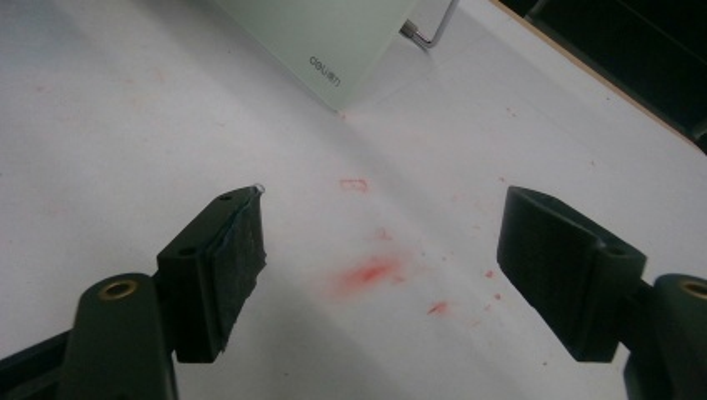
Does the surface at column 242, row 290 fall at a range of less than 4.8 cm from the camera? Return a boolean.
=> False
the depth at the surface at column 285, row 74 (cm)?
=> 19.8 cm.
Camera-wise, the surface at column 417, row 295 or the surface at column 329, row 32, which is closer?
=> The surface at column 417, row 295.
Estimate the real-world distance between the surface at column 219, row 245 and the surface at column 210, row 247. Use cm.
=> 0.2 cm.
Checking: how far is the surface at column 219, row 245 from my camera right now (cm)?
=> 7.1 cm.
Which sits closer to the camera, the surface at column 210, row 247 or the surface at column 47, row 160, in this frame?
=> The surface at column 210, row 247.
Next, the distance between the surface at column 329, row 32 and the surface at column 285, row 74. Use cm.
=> 3.6 cm.
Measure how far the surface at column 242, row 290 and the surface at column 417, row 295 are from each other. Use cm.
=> 8.6 cm.
